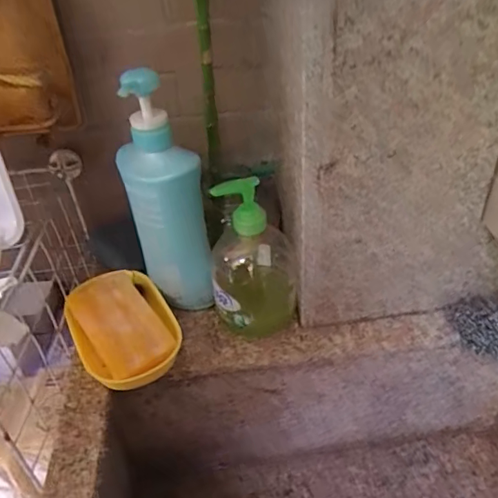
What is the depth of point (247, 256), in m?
0.450
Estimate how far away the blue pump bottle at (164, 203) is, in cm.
47.9
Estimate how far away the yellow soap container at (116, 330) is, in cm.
49.9
